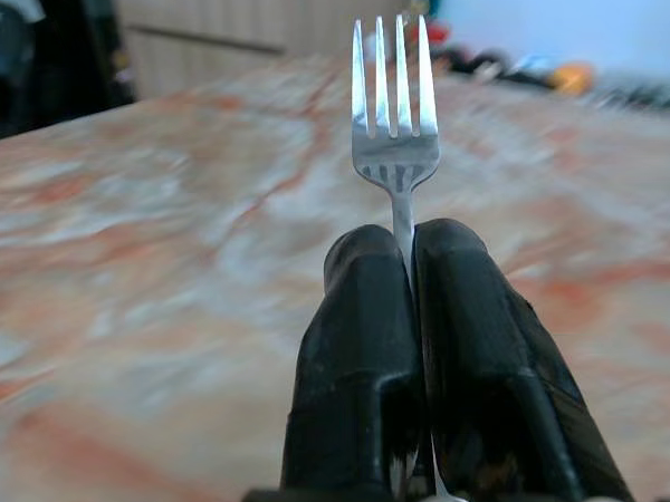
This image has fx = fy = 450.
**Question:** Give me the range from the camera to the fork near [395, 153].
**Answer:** It's 11.6 centimetres away.

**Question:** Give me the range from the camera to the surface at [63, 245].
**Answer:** It's 32.3 centimetres away.

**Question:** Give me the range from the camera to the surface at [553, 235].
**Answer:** It's 35.2 centimetres away.

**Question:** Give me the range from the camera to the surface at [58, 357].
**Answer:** It's 23.8 centimetres away.

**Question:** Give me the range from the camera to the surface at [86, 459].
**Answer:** It's 19.3 centimetres away.

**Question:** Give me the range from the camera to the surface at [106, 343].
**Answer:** It's 24.7 centimetres away.

